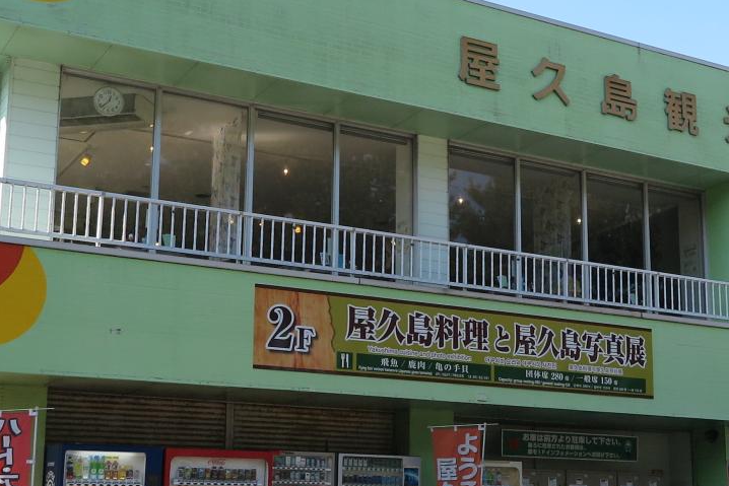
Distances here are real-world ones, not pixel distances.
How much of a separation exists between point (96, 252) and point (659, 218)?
30.8ft

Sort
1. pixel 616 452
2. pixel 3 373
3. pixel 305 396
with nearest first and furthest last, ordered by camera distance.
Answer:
pixel 3 373 → pixel 305 396 → pixel 616 452

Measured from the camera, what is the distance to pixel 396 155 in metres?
15.5

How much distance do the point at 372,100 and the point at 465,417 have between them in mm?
4577

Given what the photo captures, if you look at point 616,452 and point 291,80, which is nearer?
point 291,80

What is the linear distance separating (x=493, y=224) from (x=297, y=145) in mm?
3119

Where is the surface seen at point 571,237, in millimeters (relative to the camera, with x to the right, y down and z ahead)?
(3093, -79, 16757)

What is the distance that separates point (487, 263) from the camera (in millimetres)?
15550

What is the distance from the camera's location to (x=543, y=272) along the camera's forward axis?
16.0 metres

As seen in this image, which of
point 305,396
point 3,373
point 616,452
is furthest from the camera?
point 616,452

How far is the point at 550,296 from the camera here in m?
15.3

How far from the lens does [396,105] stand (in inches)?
570

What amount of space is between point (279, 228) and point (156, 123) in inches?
75.3

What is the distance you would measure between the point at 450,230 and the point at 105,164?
4.60 meters

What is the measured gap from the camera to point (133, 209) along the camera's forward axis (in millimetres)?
13927

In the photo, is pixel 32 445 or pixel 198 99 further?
pixel 198 99

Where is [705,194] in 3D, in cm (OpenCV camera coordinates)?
(542, -79, 1767)

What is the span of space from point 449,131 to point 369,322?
331 centimetres

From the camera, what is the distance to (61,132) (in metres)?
13.5

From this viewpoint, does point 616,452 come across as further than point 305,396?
Yes

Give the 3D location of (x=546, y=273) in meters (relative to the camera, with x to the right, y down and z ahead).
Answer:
(2.62, 0.43, 16.10)

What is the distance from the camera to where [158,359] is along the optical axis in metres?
12.3

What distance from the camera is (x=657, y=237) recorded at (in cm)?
1777
